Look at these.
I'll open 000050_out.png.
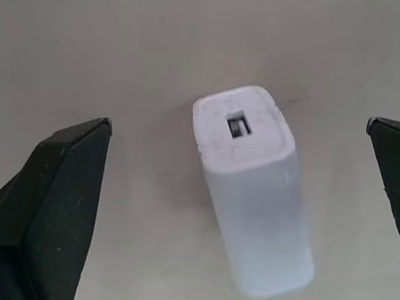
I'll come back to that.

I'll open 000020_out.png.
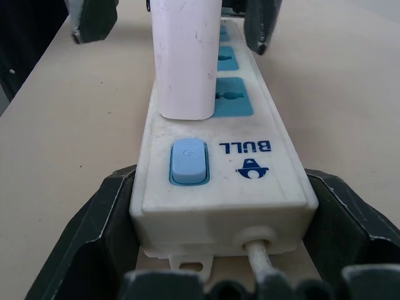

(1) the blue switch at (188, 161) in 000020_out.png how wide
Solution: 12 mm
